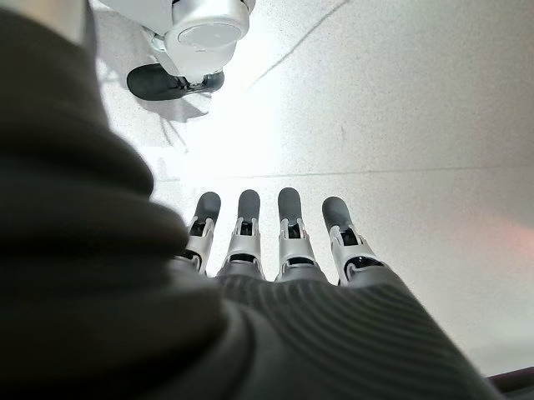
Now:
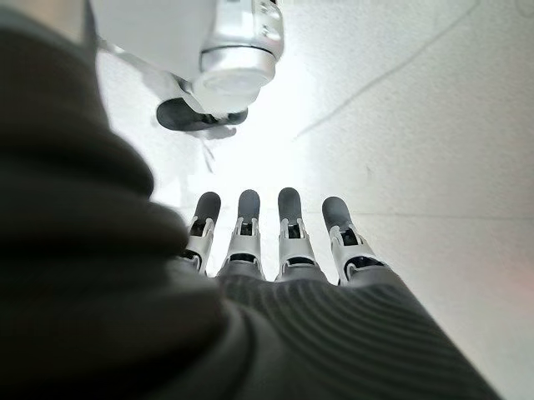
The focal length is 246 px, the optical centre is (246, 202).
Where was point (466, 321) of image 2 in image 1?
[433, 263]
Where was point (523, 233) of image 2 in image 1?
[482, 181]
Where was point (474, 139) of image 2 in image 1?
[438, 95]
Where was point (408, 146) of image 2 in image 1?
[378, 105]
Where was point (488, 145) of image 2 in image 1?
[451, 100]
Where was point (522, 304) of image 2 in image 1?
[482, 245]
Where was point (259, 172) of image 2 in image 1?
[239, 140]
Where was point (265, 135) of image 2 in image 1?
[242, 101]
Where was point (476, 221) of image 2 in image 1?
[439, 172]
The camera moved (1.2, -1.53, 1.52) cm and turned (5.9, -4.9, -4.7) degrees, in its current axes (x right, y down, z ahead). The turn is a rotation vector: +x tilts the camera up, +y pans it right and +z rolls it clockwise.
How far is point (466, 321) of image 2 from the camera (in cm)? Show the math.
In image 1: (433, 263)
Lens distortion: small
Corrected for the turn = (433, 263) rotated by (-5.9, 4.9, 4.7) degrees = (469, 314)
Disparity in y = 314 - 321 = -7 px, too small to triangulate
Depth by eye ≈ 67.8 cm
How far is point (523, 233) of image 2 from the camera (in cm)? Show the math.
In image 1: (482, 181)
Lens distortion: too large to triangulate
Depth by eye ≈ 61.8 cm
